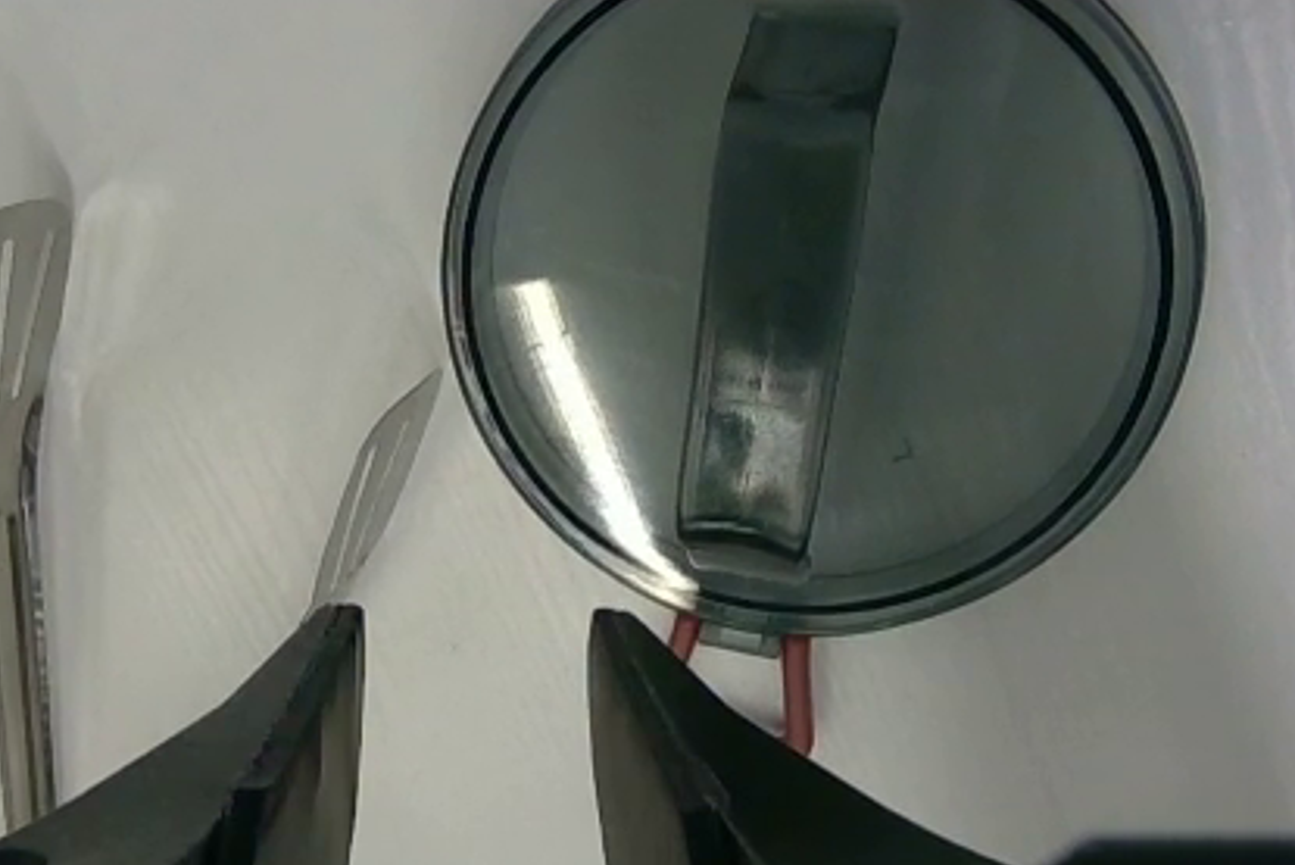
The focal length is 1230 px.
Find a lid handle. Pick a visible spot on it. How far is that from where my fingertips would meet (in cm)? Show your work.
Where the fingertips would meet: pixel (472, 632), depth ≈ 14.9 cm
Lid handle: pixel (791, 179), depth ≈ 19.4 cm
Forward = object depth - fingertip depth = 19.4 - 14.9 = 4.5 cm
Right of the fingertips ≈ 5.0 cm
Down from the fingertips ≈ -6.6 cm
Straight-line distance = √(forward² + right² + down²) = √(4.5² + 5.0² + (-6.6)²) = 9.4 cm
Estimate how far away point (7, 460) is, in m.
0.312
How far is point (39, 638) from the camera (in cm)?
34.7
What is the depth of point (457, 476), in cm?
28.6
